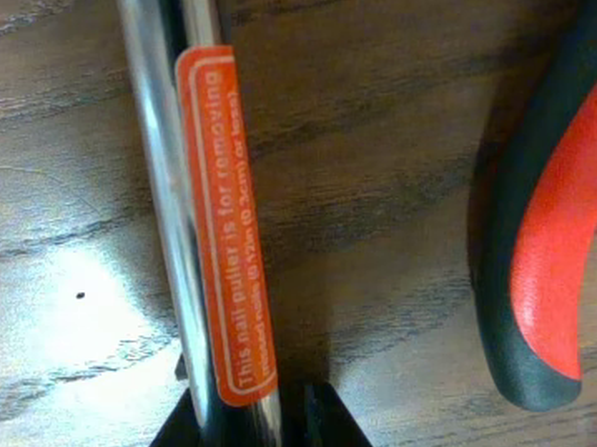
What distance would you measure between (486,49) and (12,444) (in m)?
0.105

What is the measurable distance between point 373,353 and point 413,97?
4.3 centimetres

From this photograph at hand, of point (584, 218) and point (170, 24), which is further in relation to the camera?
point (584, 218)

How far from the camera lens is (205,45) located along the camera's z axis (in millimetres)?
51

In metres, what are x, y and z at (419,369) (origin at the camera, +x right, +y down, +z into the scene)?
(0.021, 0.025, 0.095)

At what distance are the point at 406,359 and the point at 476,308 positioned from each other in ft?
0.054

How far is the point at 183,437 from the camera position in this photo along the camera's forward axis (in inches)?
2.91

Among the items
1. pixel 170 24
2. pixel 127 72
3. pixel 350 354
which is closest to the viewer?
pixel 170 24

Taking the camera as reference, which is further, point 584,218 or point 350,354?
point 350,354

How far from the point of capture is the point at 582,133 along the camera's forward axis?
0.067m

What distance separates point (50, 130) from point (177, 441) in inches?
1.84

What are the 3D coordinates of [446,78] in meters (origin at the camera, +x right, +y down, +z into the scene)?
(0.020, -0.019, 0.074)

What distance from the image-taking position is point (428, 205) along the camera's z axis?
0.267 ft

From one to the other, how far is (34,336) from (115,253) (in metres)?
0.022

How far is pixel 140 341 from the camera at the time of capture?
89 mm

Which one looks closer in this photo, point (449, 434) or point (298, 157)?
point (298, 157)

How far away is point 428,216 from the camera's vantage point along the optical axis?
82 mm

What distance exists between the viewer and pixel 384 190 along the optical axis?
80mm

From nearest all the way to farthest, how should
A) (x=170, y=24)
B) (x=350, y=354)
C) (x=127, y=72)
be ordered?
(x=170, y=24), (x=127, y=72), (x=350, y=354)

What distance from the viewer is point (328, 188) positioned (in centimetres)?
7.9

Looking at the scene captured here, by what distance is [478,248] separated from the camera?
0.085 m

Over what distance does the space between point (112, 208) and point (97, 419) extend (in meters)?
0.043

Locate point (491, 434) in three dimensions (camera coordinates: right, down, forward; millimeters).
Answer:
(35, 39, 102)
